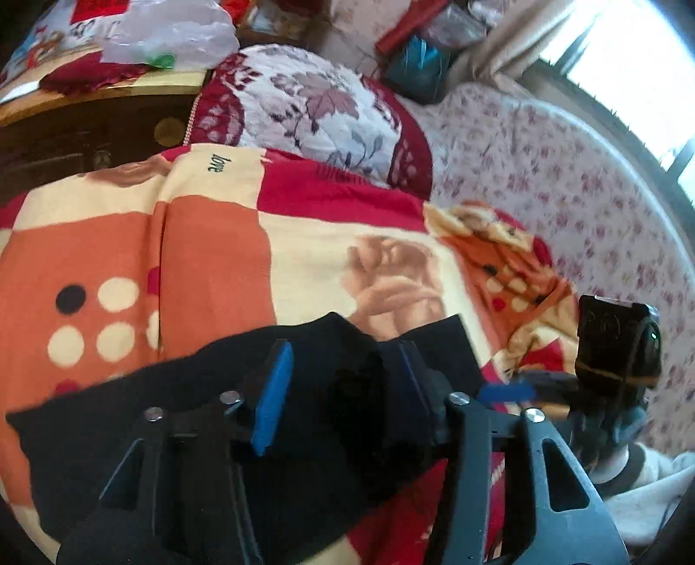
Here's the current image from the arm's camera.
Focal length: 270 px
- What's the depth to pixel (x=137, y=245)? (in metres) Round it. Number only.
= 0.18
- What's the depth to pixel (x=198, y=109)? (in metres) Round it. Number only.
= 0.31
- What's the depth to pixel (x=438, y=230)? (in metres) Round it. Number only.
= 0.48
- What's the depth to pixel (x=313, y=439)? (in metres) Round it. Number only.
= 0.14
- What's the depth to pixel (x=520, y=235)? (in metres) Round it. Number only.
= 0.45
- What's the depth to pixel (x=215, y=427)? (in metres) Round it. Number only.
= 0.06
